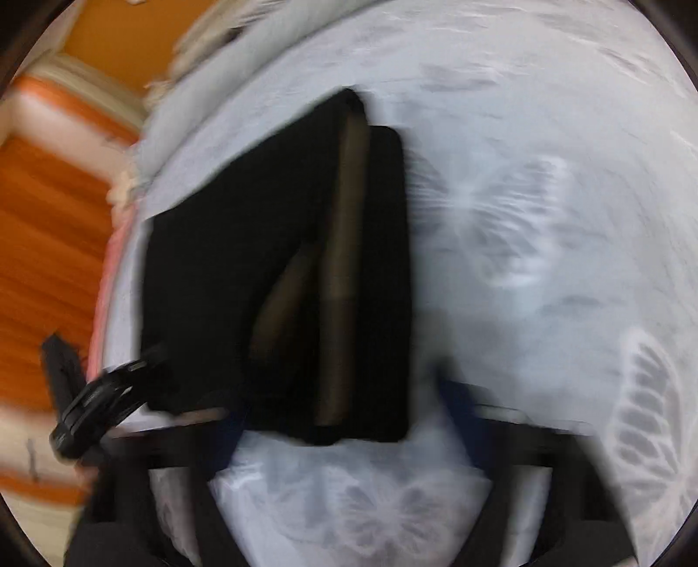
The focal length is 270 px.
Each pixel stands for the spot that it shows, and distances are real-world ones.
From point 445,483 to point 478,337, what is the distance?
0.212ft

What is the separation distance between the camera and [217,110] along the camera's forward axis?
60.7cm

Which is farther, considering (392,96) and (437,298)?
(392,96)

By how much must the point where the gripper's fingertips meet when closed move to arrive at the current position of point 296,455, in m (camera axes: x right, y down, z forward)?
(-0.031, 0.055, 0.002)

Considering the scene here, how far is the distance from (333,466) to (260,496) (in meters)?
0.070

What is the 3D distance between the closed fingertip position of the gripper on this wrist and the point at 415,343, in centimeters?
3.4

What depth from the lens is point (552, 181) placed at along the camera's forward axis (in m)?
0.098

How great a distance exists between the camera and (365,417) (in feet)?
0.367

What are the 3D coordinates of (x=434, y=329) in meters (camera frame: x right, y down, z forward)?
(0.037, 0.016, 0.114)

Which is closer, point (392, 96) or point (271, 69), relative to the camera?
point (392, 96)

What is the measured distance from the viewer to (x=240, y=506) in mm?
140

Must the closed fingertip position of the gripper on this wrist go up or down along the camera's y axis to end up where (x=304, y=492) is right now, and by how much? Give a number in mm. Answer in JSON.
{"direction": "down", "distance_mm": 75}

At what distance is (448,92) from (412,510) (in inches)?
10.10

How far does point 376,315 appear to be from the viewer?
12.2 cm

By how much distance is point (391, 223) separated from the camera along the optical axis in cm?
13.5

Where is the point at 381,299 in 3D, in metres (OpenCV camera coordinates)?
(0.014, 0.003, 0.124)

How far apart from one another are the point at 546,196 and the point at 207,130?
2.447ft

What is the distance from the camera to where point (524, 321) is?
93 millimetres

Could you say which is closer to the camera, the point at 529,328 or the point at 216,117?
the point at 529,328

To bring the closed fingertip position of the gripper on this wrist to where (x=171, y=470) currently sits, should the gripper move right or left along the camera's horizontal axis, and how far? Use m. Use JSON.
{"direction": "left", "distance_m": 0.055}

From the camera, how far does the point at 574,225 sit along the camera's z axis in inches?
3.47

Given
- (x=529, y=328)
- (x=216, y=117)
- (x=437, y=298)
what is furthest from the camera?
(x=216, y=117)

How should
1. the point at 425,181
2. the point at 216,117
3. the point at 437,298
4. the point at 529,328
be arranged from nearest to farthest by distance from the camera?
the point at 529,328
the point at 437,298
the point at 425,181
the point at 216,117

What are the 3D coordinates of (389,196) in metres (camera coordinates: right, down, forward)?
(0.021, -0.053, 0.140)

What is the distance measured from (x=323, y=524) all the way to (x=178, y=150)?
42.82 inches

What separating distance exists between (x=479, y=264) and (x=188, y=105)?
3.395ft

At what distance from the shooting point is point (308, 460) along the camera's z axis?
0.126m
